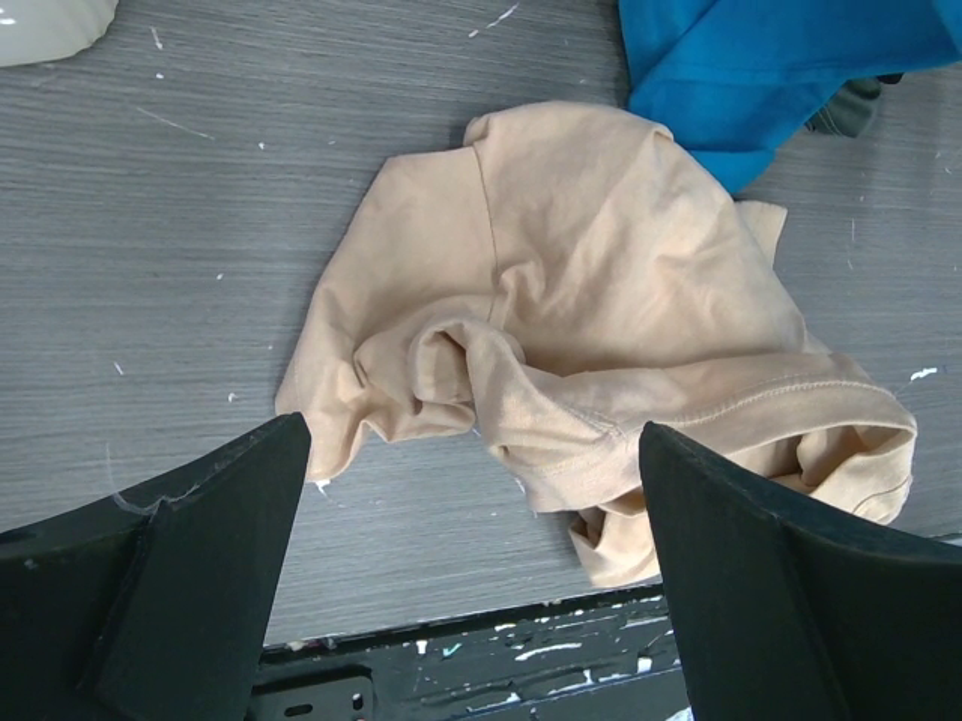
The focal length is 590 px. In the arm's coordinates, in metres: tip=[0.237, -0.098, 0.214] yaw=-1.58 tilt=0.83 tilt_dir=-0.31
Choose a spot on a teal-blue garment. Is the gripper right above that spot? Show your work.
Teal-blue garment: pixel (732, 74)
Where the gripper would land: (372, 363)
Gap right in the image ≈ 0.202 m
Gap up in the image ≈ 0.166 m
Image right, in the arm's axes = (cos(yaw), sin(yaw)) = (cos(-1.58), sin(-1.58)) = (-0.009, -1.000)
Image up, in the arm's axes = (-sin(yaw), cos(yaw)) = (1.000, -0.009)
Move = gap right × image right + gap up × image up = 0.202 × (-0.009, -1.000) + 0.166 × (1.000, -0.009) = (0.164, -0.203) m
Target = tip + move = (0.237, -0.098) + (0.164, -0.203) = (0.401, -0.301) m
Distance to move = √(0.164² + (-0.203)²) = 0.261 m
Lined up (within 0.02 m)? 0.261 ≥ 0.02, so no
